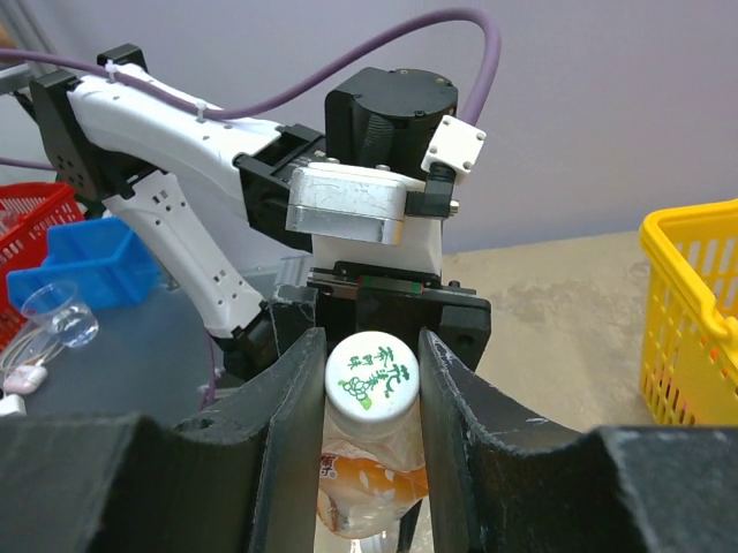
Input: I'd like to know how much farther pixel <105, 347> is than pixel <691, 400> from where the camera is. Give it in cm.
Output: roughly 37.7 cm
Input: What is the depth value of pixel <296, 524>? Give it in cm.
Output: roughly 7.7 cm
Input: What's the distance from my viewpoint to pixel <344, 88>? Give it in cm.
Output: roughly 23.3 cm
Input: How much further from the lens than pixel <375, 459> is pixel <164, 386>? Give it in cm.
Output: roughly 51.5 cm
Input: Where along the depth axis is pixel <712, 277>, counting from the camera? Give it in cm.
Output: roughly 44.7 cm
